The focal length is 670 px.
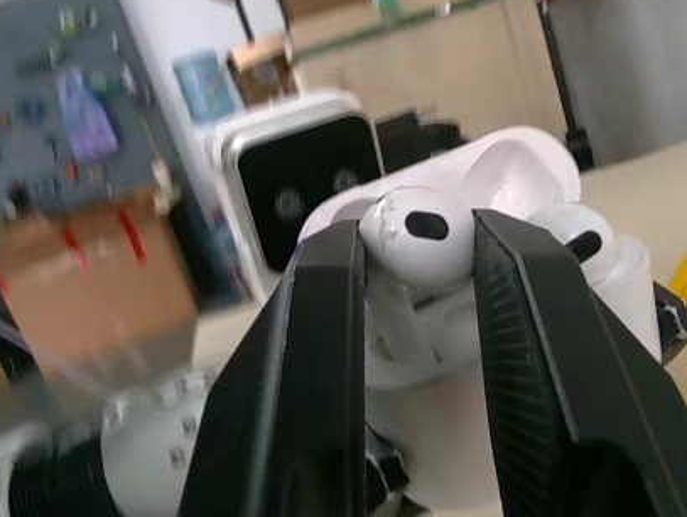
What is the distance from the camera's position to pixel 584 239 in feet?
0.361

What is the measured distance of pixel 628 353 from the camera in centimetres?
6.7

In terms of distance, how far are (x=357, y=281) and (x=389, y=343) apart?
0.100 ft

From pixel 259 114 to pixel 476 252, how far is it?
12.0cm

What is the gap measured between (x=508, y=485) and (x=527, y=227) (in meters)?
0.033

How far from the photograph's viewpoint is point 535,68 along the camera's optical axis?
3.579 ft

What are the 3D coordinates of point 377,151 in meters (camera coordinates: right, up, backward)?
(0.010, 0.030, -0.188)

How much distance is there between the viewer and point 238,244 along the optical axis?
0.198 metres

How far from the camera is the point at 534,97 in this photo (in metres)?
1.098

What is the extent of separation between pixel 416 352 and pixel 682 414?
48 millimetres

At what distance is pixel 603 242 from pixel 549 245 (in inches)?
1.47

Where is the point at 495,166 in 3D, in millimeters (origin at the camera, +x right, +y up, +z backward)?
(35, 21, -151)

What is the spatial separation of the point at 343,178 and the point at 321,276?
11.8 centimetres

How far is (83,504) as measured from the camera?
0.267 meters

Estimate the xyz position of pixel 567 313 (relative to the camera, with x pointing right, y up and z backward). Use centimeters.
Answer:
(2.3, -0.6, -6.9)

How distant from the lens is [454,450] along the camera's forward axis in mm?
113

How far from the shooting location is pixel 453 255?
0.093 meters

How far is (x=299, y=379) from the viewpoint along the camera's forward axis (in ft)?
0.213
